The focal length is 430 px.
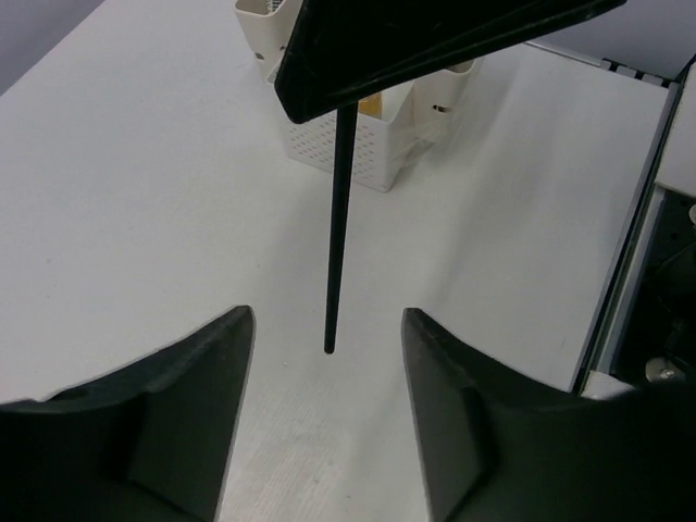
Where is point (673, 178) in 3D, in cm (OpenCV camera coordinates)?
(31.9, -8.6, 40.5)

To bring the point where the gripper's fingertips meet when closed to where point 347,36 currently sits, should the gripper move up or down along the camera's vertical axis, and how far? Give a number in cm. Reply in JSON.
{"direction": "up", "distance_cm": 7.2}

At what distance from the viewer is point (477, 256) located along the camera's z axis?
0.392 m

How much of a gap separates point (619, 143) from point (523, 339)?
24.3cm

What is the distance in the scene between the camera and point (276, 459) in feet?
1.090

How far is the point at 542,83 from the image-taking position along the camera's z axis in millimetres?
471

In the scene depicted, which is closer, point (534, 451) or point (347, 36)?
point (534, 451)

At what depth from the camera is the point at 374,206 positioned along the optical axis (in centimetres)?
41.9

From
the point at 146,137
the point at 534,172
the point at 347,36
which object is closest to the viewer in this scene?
the point at 347,36

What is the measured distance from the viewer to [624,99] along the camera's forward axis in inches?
17.95

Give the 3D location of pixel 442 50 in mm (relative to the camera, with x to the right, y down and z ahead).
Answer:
(23, -51, 100)

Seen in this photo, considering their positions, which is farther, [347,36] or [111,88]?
[111,88]

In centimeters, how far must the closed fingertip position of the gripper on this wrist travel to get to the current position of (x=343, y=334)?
22.4

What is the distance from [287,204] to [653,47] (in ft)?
1.513

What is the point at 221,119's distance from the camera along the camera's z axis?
0.474 meters

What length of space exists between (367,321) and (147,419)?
30.8 cm

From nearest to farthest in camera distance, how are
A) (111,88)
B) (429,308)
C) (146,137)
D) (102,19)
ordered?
(429,308)
(146,137)
(111,88)
(102,19)

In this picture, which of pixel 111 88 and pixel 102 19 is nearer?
pixel 111 88

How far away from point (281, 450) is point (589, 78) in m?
0.501

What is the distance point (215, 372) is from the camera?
10.7cm

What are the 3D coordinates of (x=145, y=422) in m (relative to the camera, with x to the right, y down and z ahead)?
(-0.033, 0.026, 0.070)

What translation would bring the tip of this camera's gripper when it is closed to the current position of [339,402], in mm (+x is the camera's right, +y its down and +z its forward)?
(2, 93, 197)

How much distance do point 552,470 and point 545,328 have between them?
0.347 metres

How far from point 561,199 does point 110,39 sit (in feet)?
1.876

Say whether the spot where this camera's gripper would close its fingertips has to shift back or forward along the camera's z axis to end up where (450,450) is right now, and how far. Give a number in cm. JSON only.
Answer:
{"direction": "back", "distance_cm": 6.6}

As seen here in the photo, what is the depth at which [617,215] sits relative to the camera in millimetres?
401

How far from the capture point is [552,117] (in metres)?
0.451
